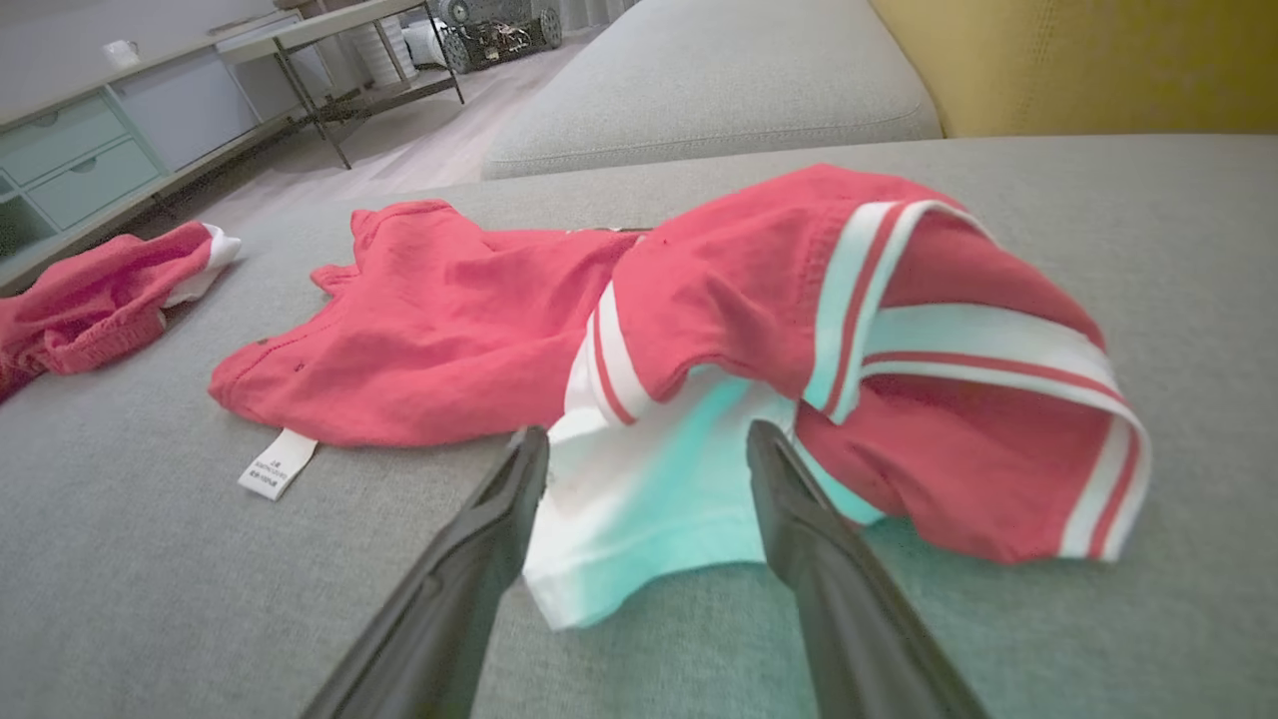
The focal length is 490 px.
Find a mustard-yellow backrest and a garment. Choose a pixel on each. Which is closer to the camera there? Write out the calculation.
Mustard-yellow backrest: at (1035, 66), depth ≈ 40.3 cm
Garment: at (823, 308), depth ≈ 13.1 cm
Compare the depths: 13.1 < 40.3
Closer to the camera: garment
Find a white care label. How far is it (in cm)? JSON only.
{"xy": [277, 465], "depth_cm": 22.6}
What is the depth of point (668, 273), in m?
0.129
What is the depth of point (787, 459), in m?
0.093
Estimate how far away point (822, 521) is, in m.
0.079
